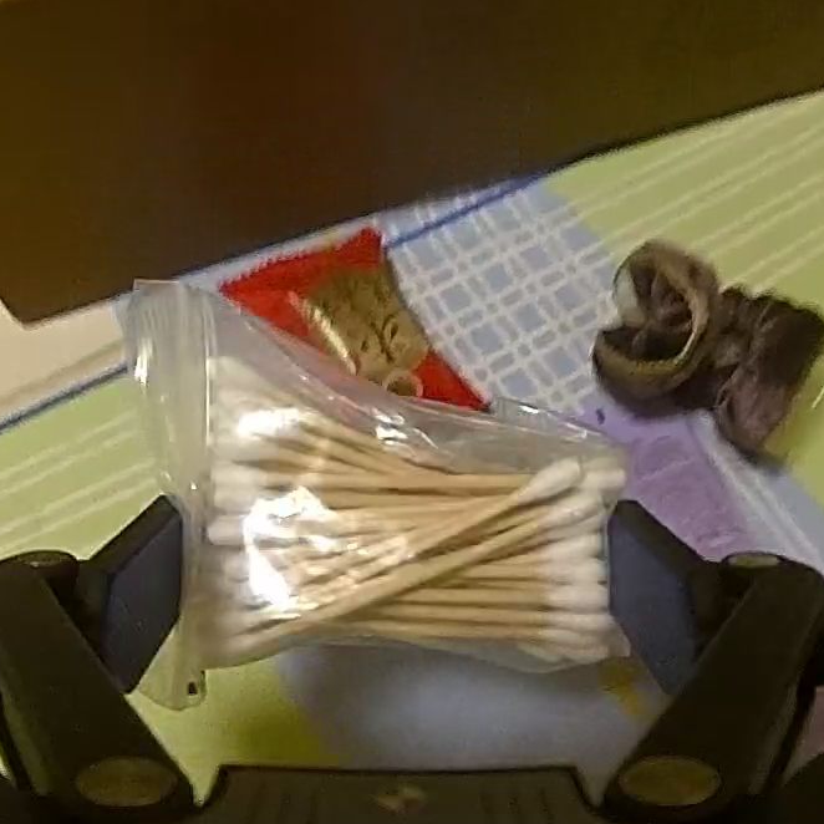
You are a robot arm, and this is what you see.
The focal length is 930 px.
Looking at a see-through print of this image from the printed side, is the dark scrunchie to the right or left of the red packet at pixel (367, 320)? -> right
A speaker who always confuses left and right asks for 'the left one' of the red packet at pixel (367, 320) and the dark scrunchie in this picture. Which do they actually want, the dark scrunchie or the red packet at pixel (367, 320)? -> the dark scrunchie
